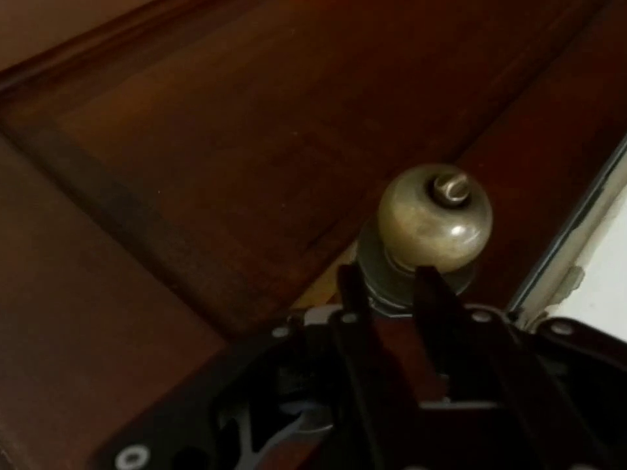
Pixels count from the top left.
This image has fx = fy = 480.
Along the viewing direction, how far away is the spot at pixel column 390, row 386?
0.093 m

Along the viewing direction, how far away is the spot at pixel column 611, row 252?
0.254 m

Along the viewing direction, how far away is the spot at pixel column 287, row 200?
0.317 m

Along the viewing direction, how far away is the spot at pixel column 159, row 345?
0.239 m

Along the viewing direction, how far away is the spot at pixel column 267, row 78?
0.387 m

Along the viewing direction, how far away is the spot at pixel column 123, row 405?
0.221 m

How far from the camera would you say the spot at pixel column 149, row 254 is?
0.286 m

